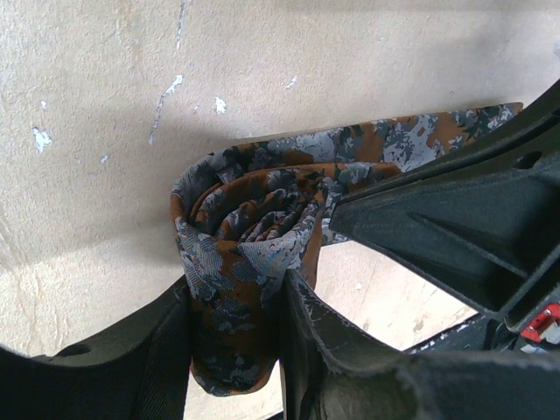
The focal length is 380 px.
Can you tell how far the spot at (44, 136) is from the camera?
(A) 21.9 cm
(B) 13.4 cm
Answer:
B
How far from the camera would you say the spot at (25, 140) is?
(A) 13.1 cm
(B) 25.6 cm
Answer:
A
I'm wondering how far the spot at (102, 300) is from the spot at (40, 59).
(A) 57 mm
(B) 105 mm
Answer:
B
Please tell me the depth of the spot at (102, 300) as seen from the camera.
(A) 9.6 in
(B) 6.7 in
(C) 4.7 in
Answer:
B
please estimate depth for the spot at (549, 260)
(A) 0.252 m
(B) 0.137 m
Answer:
B
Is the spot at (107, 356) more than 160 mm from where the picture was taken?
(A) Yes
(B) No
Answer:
B
